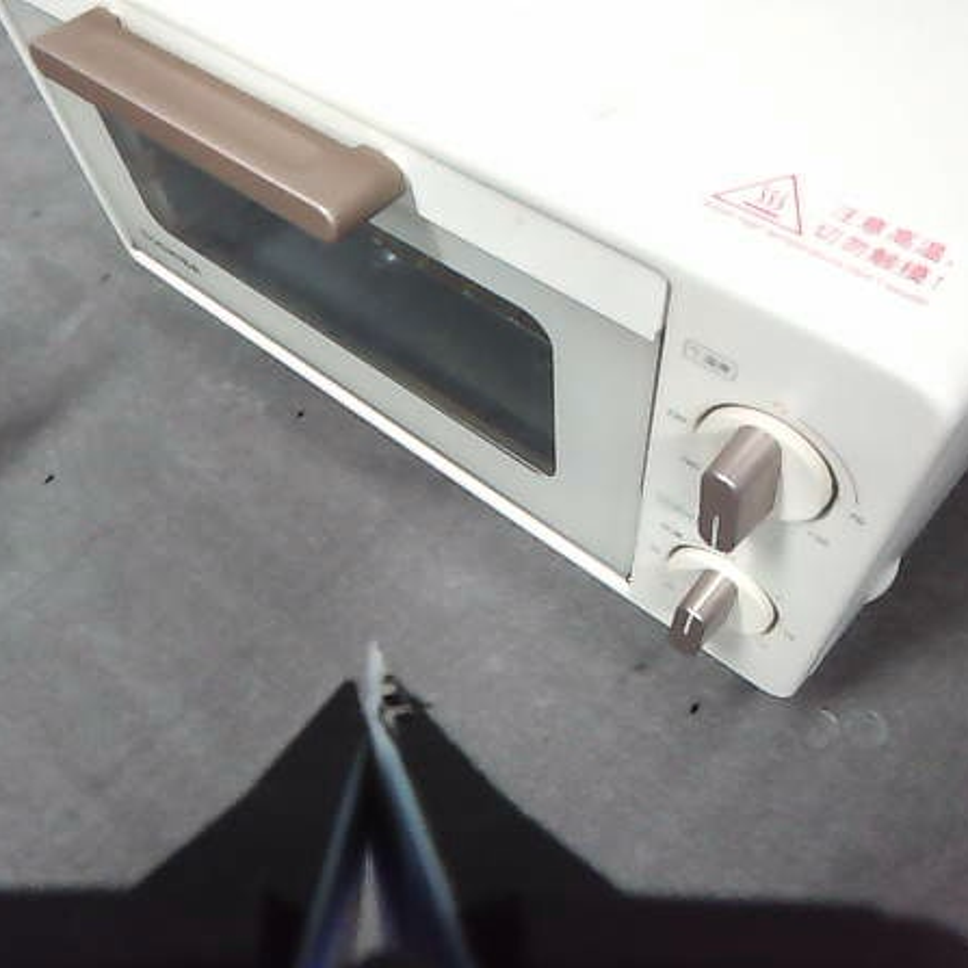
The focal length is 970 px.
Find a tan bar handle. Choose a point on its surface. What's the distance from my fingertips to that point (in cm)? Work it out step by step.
Where the fingertips would meet: pixel (373, 705), depth ~ 13.4 cm
Tan bar handle: pixel (317, 182), depth ~ 25.8 cm
Ahead = object depth - fingertip depth = 25.8 - 13.4 = 12.4 cm
Right of the fingertips ~ -1.5 cm
Down from the fingertips ~ -11.4 cm
Distance = sqrt(ahead**2 + right**2 + down**2) = sqrt(12.4**2 + (-1.5)**2 + (-11.4)**2) = 16.9 cm
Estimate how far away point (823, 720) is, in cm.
35.4
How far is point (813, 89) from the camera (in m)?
0.229
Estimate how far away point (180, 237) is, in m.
0.447
